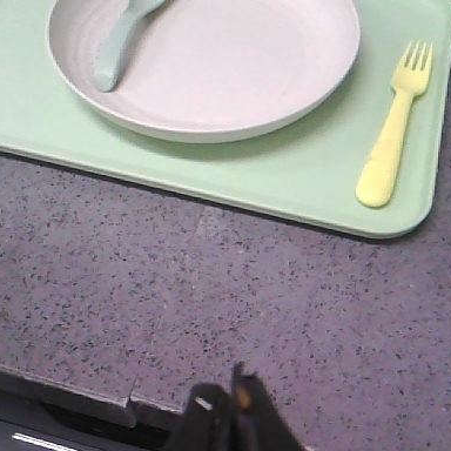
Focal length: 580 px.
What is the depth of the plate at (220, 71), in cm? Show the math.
Actual size ≈ 19.6 cm
Opposite edges: (59, 71), (348, 71)
Size in pixels = 348 - 59 = 289 px
Depth = focal length × actual size / size in pixels = 580 × 19.6 / 289 = 39.3 cm
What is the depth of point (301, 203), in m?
0.37
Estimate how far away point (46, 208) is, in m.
0.37
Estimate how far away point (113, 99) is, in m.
0.41
